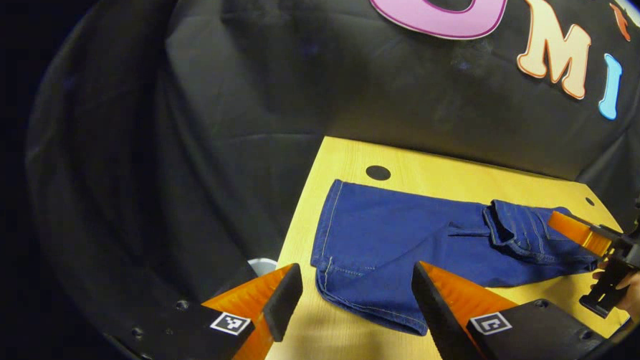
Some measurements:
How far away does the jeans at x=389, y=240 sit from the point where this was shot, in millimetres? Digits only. 328
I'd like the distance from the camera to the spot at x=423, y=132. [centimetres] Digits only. 49.9
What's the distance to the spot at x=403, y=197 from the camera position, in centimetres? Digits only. 41.0
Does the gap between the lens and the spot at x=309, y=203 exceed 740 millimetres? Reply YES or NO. NO.
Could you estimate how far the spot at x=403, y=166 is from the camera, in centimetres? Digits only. 50.3
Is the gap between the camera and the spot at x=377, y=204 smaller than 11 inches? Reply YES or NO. NO.
